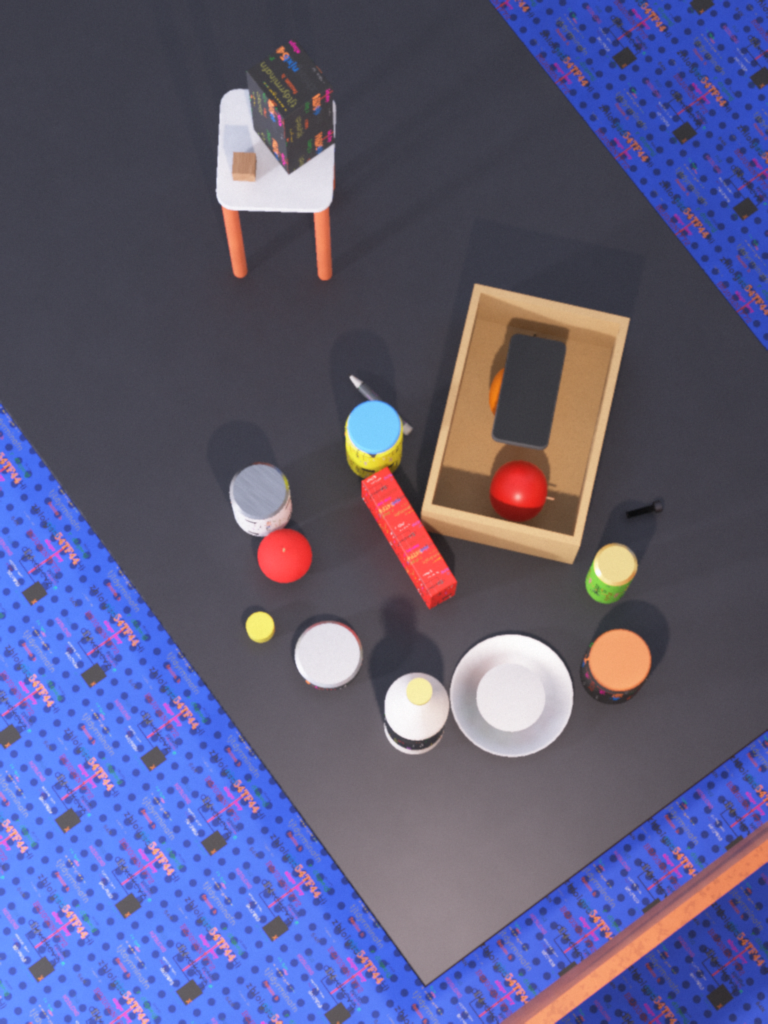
<question>What depth does the camera see the bolt at 645,510 at? Measure in m. No need to be exact. Return JSON.</question>
<answer>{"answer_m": 3.3}</answer>
<question>What depth does the camera see the bottle at 416,713 at? Measure in m. No need to be exact. Return JSON.</question>
<answer>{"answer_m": 3.0}</answer>
<question>What depth does the camera see the spot at 240,255 at? Measure in m. No need to be exact. Return JSON.</question>
<answer>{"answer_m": 3.2}</answer>
<question>What depth does the camera see the box at 291,106 at? Measure in m. No need to be exact. Return JSON.</question>
<answer>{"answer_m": 2.9}</answer>
<question>What depth does the camera see the spot at 601,293 at? Measure in m. No need to be exact. Return JSON.</question>
<answer>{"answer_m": 3.3}</answer>
<question>What depth does the camera see the spot at 496,435 at? Measure in m. No need to be exact. Return JSON.</question>
<answer>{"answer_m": 3.2}</answer>
<question>What is the distance between the camera and the spot at 550,462? Measure in m. No need to be exact. Return JSON.</question>
<answer>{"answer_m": 3.3}</answer>
